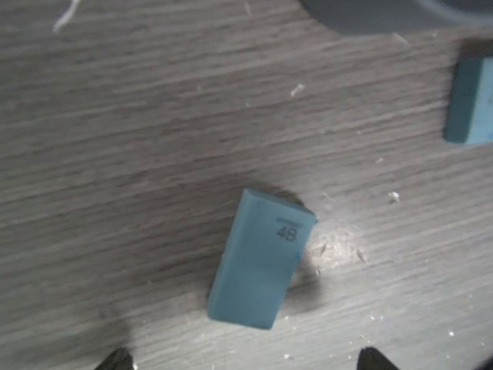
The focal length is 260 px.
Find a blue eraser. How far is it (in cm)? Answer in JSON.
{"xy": [271, 229], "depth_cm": 8.4}
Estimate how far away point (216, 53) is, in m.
0.075
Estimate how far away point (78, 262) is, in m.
0.086
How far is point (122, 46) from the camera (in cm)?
7.0
